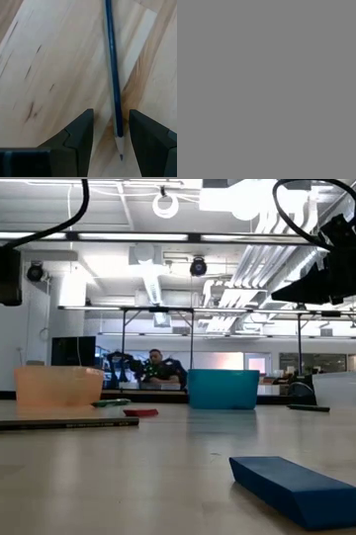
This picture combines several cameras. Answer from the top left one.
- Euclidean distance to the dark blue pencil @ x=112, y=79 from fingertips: 1.0 inches
